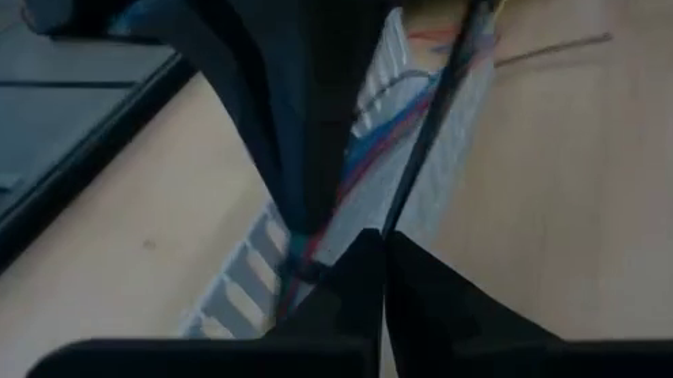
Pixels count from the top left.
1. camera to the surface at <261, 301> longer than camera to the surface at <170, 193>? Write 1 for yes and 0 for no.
0
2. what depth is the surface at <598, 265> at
about 15.7 centimeters
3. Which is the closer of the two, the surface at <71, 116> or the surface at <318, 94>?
the surface at <318, 94>
